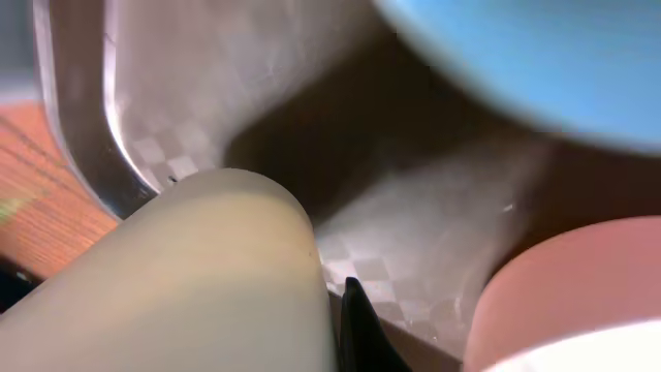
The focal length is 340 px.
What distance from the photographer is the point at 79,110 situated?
0.426 feet

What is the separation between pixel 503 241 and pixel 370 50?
0.075 m

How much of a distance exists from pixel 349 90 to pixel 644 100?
0.248ft

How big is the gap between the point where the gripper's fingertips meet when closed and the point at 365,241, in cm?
3.9

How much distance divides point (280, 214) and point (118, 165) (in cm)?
9.4

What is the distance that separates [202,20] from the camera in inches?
4.09

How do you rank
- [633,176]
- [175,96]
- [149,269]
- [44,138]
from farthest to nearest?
[44,138]
[175,96]
[633,176]
[149,269]

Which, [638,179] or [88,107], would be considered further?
[88,107]

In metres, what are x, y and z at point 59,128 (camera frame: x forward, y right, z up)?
(0.131, -0.106, 0.022)

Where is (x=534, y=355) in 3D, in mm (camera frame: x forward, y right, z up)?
(80, 50, -41)

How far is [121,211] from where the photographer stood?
14.9cm

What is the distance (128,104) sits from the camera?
129 mm

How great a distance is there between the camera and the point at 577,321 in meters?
0.076

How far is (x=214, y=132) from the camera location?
0.405 ft

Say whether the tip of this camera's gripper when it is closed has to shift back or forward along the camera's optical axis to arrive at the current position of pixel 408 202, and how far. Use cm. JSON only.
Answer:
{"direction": "forward", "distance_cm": 2.0}

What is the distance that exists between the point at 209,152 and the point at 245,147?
1.6 centimetres

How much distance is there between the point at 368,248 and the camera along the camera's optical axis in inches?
5.11

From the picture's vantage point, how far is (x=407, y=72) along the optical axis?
0.095 metres

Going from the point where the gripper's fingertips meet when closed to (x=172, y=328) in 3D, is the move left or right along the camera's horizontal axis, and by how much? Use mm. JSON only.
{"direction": "left", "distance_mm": 27}

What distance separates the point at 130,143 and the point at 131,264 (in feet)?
0.289

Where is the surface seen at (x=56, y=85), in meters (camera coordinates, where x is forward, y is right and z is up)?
(0.122, -0.100, 0.037)

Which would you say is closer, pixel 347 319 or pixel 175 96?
pixel 347 319

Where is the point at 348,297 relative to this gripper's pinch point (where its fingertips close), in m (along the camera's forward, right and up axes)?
(-0.013, 0.005, 0.008)

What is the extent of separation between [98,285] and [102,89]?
0.095m

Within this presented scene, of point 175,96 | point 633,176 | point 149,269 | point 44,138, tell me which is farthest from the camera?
point 44,138

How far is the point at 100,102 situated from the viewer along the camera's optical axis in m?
0.131
